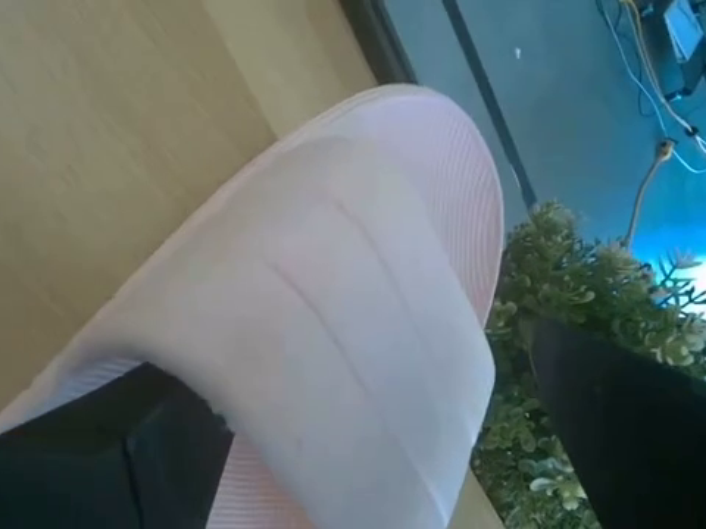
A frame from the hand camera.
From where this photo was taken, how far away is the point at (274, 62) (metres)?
0.309
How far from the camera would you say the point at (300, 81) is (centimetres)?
32.2
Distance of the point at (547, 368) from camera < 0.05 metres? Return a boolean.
false
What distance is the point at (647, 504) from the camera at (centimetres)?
7.2
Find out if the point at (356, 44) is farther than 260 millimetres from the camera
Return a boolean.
true
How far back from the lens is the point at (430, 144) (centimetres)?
16.5
